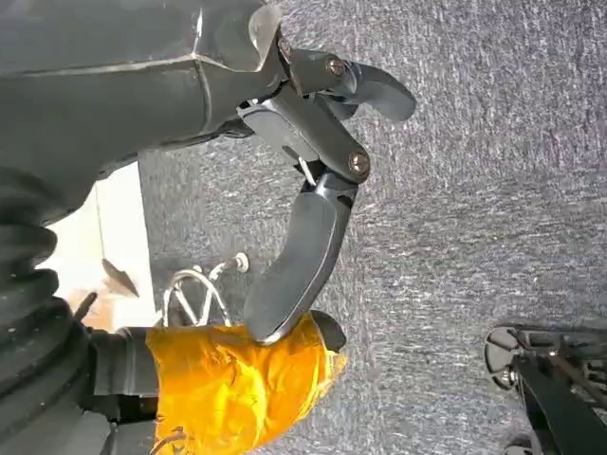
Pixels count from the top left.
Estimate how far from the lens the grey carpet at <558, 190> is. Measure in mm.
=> roughly 484 millimetres
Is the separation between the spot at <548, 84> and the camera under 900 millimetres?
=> yes
